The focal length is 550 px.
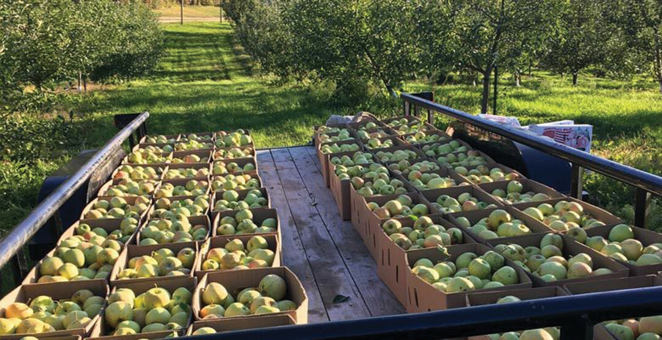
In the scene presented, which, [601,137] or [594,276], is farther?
[601,137]

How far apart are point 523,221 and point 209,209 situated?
2.10 m

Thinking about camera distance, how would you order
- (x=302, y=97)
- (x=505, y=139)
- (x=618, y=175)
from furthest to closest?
(x=302, y=97) > (x=505, y=139) > (x=618, y=175)

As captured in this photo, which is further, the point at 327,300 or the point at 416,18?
the point at 416,18

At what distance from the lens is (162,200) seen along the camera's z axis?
158 inches

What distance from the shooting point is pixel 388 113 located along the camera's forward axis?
11117 millimetres

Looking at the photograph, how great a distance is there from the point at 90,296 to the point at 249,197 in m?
1.54

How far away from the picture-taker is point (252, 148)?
565 cm

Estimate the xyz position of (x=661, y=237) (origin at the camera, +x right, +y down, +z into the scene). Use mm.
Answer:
(1705, 346, 2848)

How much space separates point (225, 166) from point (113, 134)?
27.0 feet

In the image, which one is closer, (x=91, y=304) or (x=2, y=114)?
(x=91, y=304)

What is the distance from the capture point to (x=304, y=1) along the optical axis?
13.4m

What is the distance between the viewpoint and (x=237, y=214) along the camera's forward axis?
362 cm

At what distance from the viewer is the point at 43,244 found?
12.9 feet

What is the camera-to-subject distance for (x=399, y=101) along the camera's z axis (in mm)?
11398

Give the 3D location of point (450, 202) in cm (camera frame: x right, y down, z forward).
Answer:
(81, 22, 375)

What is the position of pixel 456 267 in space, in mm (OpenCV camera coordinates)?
(652, 506, 2875)

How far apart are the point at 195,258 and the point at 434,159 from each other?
101 inches

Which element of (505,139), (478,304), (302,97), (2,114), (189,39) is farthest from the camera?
(189,39)

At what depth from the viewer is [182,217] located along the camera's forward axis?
11.7 feet

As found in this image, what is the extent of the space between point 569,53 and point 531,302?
20813mm

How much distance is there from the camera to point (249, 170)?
482 centimetres

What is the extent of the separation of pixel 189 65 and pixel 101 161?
28.3 meters
